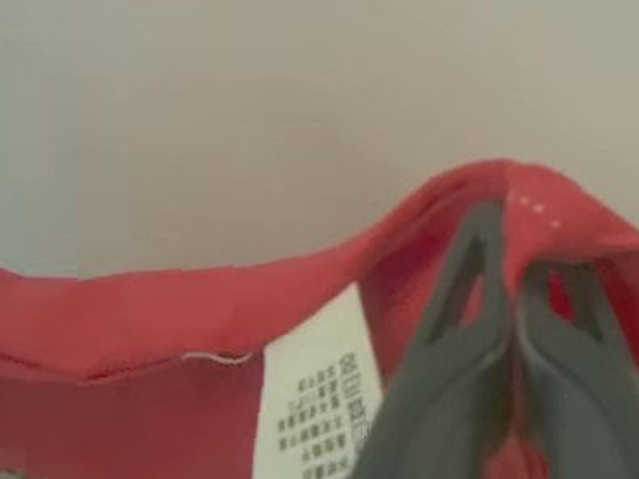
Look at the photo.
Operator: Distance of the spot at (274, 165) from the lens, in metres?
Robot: The depth is 0.382 m.
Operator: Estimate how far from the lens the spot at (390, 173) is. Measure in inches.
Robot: 13.9 in.
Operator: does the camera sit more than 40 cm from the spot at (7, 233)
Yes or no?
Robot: yes
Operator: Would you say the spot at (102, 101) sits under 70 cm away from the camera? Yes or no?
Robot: yes
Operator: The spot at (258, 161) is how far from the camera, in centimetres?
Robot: Close to 38.5 cm.
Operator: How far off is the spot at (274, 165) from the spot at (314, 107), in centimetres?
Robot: roughly 3.9 cm
